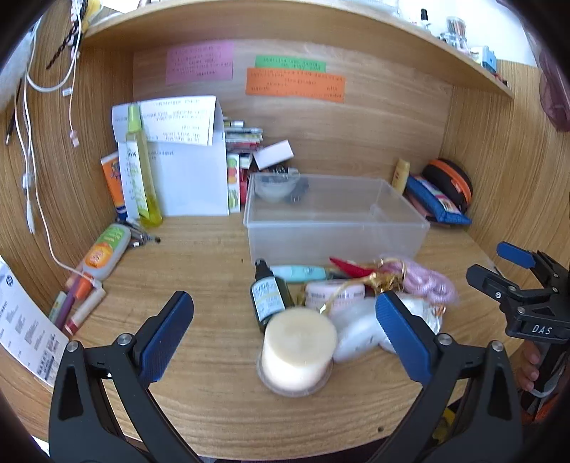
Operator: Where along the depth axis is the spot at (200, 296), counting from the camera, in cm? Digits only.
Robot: 24.2
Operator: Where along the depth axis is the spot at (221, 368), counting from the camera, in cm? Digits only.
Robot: 17.2
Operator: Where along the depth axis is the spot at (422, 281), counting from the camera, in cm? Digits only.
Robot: 20.5
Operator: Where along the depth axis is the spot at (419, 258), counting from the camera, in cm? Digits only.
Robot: 32.5
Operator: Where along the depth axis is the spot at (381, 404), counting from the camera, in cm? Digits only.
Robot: 14.1
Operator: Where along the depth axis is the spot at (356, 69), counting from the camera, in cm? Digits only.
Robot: 36.5
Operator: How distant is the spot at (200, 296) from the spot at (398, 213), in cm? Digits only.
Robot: 33.6
